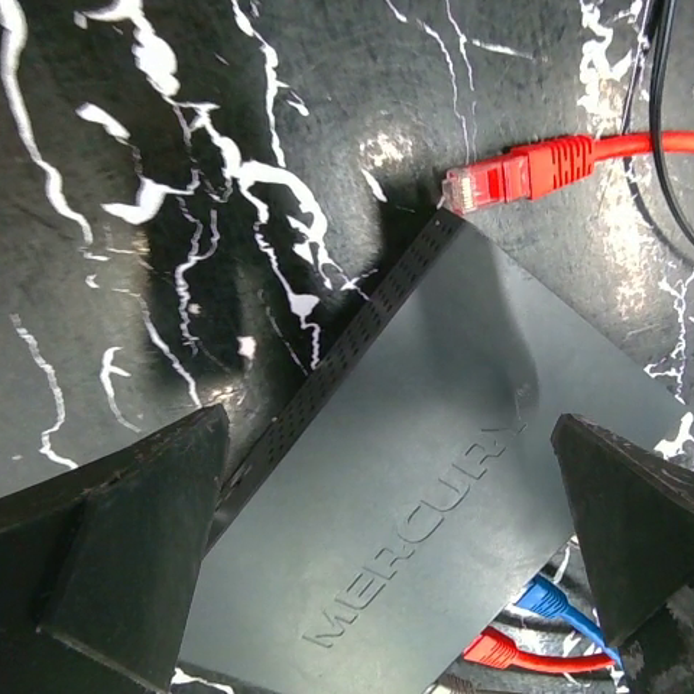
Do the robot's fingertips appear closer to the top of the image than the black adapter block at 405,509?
yes

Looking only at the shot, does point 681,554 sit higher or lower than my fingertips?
lower

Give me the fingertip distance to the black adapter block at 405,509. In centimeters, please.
3.4 centimeters

